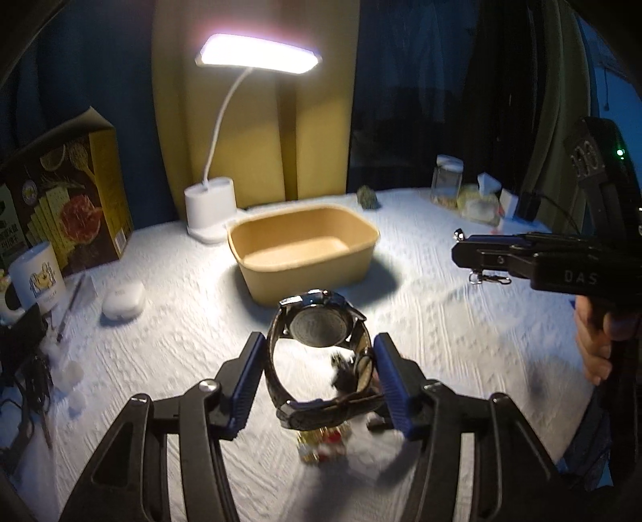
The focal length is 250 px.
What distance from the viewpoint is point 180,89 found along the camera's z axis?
27.5 centimetres

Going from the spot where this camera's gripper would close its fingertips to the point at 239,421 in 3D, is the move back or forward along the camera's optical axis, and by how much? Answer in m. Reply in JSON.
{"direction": "back", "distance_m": 0.063}

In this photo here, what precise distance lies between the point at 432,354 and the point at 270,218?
0.250 metres

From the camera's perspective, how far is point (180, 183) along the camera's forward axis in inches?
15.95

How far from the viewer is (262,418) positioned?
0.527ft

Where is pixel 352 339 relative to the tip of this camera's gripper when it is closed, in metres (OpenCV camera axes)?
(0.019, 0.001, 0.000)

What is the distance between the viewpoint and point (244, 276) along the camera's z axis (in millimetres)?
240

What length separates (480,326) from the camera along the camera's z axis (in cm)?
23.5

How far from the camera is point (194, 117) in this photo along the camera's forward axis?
305 millimetres

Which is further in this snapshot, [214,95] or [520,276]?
[214,95]

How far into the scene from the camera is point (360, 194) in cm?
47.4

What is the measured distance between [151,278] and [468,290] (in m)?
0.425

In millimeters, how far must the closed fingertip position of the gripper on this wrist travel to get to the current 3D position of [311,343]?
6

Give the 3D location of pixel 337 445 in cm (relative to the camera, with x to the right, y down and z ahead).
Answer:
(1.4, 11.8, 13.9)

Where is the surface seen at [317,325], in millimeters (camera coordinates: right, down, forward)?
(0, 27, 129)

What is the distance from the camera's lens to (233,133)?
36.1 cm

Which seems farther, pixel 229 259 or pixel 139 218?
pixel 139 218

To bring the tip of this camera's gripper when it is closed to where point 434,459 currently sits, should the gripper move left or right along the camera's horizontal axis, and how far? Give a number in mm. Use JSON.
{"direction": "right", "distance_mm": 28}

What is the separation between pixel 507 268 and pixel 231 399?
0.158m

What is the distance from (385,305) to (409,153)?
0.486 meters

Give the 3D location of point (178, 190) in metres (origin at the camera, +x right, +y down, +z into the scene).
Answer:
(-0.277, -0.166, 0.414)

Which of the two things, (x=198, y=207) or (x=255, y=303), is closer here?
(x=255, y=303)

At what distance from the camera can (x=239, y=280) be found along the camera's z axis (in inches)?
11.38

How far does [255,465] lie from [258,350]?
0.105 metres

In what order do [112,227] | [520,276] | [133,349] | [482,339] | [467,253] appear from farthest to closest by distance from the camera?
[112,227] > [482,339] > [133,349] > [467,253] > [520,276]

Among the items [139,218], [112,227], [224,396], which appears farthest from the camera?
[139,218]

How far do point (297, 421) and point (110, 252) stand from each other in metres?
0.391
